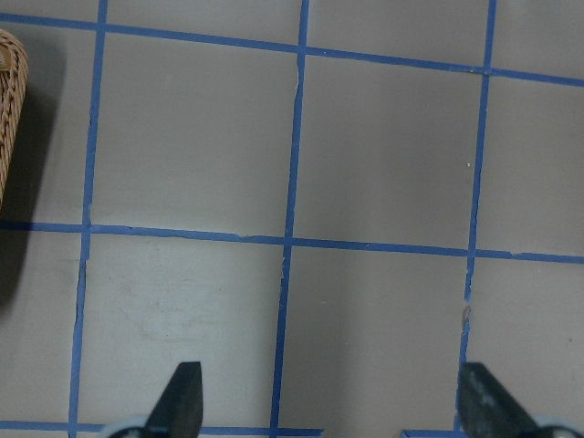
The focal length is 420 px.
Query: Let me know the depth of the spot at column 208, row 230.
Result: About 51.2 centimetres
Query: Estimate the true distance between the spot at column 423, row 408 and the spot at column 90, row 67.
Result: About 58.6 centimetres
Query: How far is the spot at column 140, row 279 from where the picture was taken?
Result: About 50.4 centimetres
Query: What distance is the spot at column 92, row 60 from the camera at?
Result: About 49.5 centimetres
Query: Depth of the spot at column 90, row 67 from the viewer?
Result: About 49.5 centimetres
